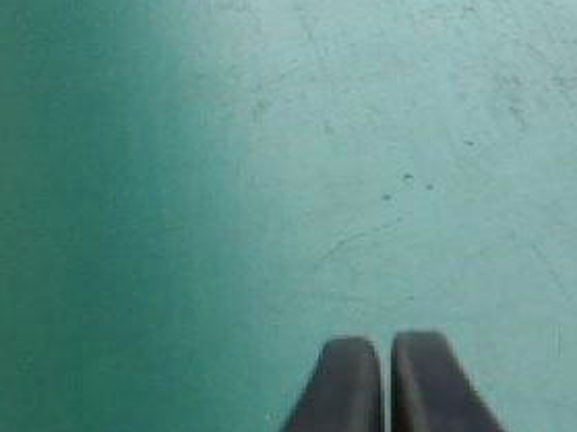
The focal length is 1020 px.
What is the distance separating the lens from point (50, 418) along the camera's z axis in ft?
1.081

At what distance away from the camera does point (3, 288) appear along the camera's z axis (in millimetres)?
373

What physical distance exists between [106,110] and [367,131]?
0.374 feet

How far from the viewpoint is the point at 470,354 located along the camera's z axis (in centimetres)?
32.0

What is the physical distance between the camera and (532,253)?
13.61 inches

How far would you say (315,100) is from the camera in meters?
0.424

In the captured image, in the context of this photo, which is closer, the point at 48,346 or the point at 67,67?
the point at 48,346

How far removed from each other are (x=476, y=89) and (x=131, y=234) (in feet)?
0.491

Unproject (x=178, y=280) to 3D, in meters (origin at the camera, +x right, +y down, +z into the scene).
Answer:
(-0.038, 0.022, 0.363)

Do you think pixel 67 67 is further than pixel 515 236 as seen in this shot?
Yes

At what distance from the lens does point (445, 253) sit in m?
0.352

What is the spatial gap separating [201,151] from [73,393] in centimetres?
11.6

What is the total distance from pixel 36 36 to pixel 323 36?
0.138m

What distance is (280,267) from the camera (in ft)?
1.178

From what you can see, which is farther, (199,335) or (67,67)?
(67,67)

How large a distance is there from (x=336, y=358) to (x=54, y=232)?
0.291 m

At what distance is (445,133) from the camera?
1.302 feet

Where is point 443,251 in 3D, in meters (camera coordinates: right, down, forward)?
(0.054, 0.012, 0.353)

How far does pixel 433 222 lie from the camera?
363 mm

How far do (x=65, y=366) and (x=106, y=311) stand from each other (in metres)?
0.024

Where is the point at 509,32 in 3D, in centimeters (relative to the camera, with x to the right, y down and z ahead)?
(9.7, -8.1, 43.9)
